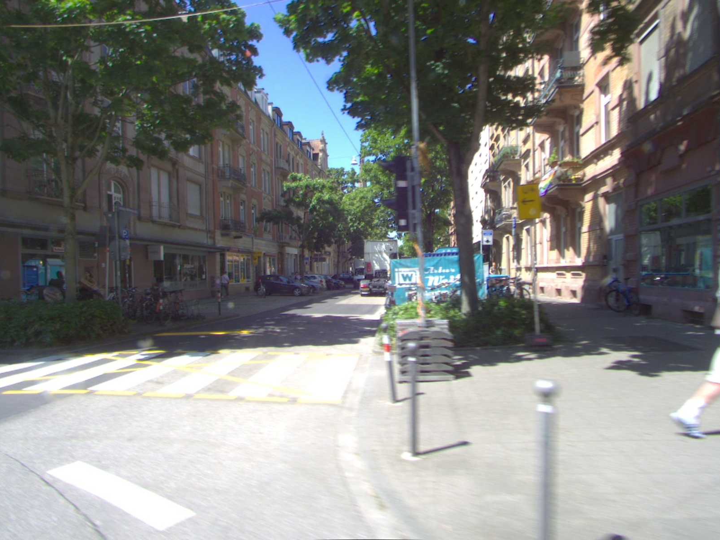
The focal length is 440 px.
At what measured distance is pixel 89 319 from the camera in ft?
36.7

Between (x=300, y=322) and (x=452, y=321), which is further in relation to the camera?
(x=300, y=322)

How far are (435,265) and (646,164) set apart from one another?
295 inches

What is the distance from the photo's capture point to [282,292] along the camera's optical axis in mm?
30435

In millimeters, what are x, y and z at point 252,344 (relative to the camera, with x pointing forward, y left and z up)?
(10129, 2463, -1632)

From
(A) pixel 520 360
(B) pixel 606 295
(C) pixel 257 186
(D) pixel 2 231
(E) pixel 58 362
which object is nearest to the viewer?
(A) pixel 520 360

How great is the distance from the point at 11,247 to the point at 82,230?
352 cm

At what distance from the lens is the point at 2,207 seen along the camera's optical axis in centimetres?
1534

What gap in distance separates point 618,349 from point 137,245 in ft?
70.9

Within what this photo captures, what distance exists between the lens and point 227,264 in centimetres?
3285

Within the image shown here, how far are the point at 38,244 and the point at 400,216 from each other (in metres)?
18.3

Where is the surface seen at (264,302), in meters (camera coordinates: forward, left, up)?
(24.34, 5.24, -1.70)

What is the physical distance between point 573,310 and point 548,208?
7273mm

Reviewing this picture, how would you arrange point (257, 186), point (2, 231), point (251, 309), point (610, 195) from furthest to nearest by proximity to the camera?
point (257, 186)
point (251, 309)
point (2, 231)
point (610, 195)

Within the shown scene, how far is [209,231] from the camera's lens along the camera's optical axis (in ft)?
97.6

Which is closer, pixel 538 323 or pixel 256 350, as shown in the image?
pixel 256 350

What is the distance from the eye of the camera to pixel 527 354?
7.55 metres

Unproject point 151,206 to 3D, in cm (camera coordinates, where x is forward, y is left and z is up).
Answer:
(2401, 1121, 328)

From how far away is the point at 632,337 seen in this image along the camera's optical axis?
8.58 metres

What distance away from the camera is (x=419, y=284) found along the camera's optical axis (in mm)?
16701

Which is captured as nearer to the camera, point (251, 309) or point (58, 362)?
point (58, 362)

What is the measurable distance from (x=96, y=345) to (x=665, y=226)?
13.8m

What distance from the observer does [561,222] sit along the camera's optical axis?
1806cm
